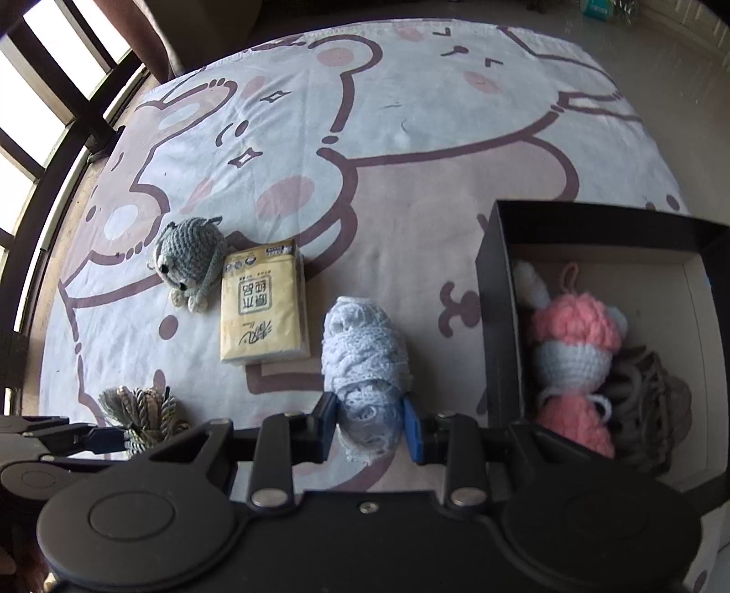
| distance camera to the surface at (430, 425) | 3.9 in |
| camera depth of the tissue pack near (261, 304) | 6.6 in |
| line length the surface at (182, 455) to the pale blue yarn roll near (365, 351) | 3.6 in |
